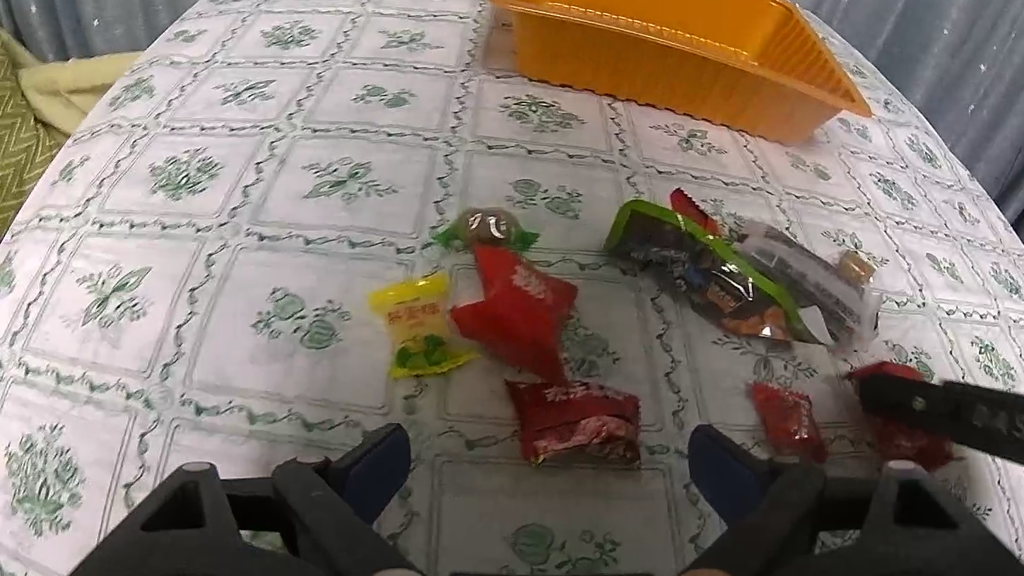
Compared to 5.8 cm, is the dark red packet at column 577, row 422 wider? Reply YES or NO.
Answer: NO
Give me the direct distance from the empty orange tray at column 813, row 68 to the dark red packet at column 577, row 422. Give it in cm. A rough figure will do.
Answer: ~37 cm
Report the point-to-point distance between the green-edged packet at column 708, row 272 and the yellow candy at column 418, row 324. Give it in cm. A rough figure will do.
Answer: 12 cm
